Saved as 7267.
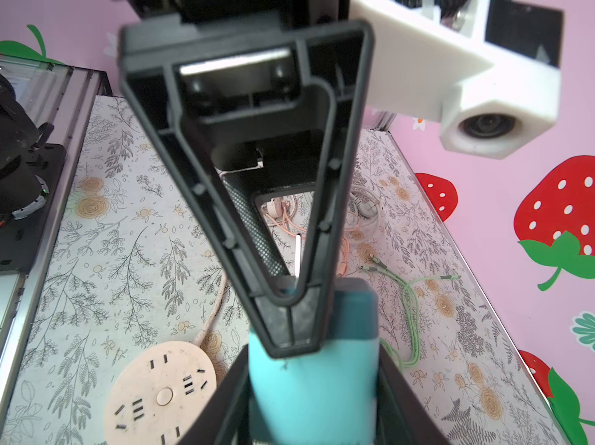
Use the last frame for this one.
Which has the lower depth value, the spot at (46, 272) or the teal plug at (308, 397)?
The teal plug at (308, 397)

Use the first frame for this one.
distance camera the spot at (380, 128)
Around 79 cm

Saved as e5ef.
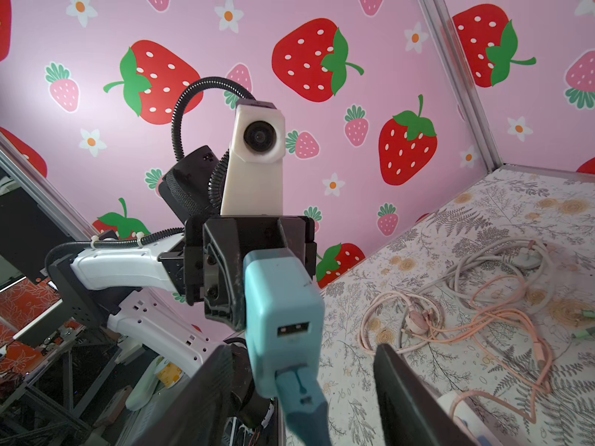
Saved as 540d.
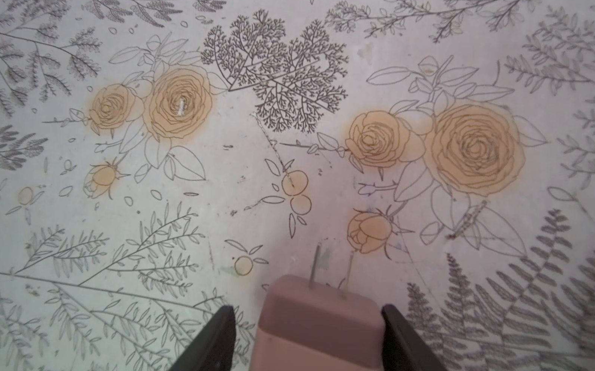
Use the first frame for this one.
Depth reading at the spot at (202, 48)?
Around 6 cm

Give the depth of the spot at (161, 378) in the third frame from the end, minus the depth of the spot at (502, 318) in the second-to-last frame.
-9 cm

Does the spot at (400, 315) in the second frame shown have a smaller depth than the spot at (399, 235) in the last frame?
No

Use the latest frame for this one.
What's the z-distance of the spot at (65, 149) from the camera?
Around 15 cm

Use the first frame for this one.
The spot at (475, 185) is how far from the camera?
Around 55 cm

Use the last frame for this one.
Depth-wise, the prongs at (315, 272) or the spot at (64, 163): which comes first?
The prongs at (315, 272)

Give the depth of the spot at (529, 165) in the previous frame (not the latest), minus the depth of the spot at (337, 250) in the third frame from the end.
54 cm

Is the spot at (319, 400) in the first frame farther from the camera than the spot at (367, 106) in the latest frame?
No

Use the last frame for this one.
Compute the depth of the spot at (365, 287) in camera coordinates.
Around 11 cm

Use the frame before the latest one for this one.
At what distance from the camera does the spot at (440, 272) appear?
Around 51 cm

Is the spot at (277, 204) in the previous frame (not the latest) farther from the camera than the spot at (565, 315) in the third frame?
Yes

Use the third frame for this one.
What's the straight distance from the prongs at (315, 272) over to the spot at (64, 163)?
Around 15 cm

